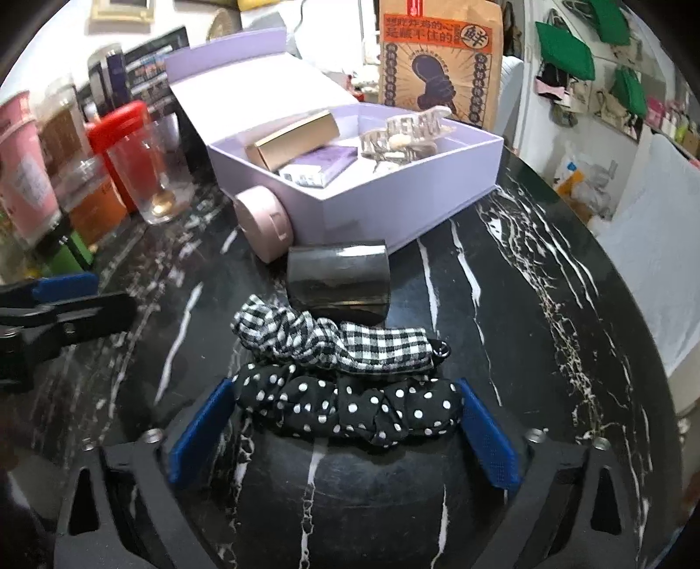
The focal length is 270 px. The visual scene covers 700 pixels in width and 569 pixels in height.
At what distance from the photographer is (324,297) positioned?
0.110 metres

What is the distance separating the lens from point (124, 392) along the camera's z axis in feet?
0.389

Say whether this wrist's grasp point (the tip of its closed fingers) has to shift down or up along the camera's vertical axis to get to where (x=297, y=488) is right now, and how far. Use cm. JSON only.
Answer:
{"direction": "down", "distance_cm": 4.2}

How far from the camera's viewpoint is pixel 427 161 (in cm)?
14.6

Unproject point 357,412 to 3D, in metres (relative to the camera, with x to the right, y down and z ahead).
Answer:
(0.005, 0.041, 0.091)

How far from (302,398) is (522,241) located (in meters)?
0.199

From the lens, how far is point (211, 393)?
9.2 centimetres

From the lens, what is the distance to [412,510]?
0.081 metres

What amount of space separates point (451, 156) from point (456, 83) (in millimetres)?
184

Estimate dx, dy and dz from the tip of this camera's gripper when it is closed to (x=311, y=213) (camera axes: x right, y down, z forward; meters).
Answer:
(-0.018, -0.080, 0.003)

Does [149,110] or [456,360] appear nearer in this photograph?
[456,360]

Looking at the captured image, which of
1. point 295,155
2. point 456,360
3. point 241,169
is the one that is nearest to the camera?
point 456,360

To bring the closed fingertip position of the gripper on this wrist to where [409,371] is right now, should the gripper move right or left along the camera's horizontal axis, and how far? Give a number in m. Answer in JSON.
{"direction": "right", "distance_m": 0.024}

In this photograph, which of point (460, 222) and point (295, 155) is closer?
point (460, 222)

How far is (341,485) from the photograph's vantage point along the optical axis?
9.1 centimetres

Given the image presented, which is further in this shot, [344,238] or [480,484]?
[344,238]

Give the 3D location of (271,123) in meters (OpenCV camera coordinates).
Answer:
(-0.086, -0.208, 0.262)

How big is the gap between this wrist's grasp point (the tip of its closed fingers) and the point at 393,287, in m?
0.059

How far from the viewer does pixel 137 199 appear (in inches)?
8.43

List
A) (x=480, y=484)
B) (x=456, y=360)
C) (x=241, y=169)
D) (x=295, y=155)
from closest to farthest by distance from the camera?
(x=480, y=484)
(x=456, y=360)
(x=241, y=169)
(x=295, y=155)

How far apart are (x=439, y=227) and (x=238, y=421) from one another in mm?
186

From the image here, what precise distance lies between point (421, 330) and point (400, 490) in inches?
2.68

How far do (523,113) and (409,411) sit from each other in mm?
2116

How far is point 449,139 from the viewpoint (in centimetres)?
24.8

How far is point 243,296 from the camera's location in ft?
0.530

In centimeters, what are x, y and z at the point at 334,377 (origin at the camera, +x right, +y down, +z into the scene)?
(-0.4, 3.2, 10.6)

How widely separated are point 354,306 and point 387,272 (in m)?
0.020
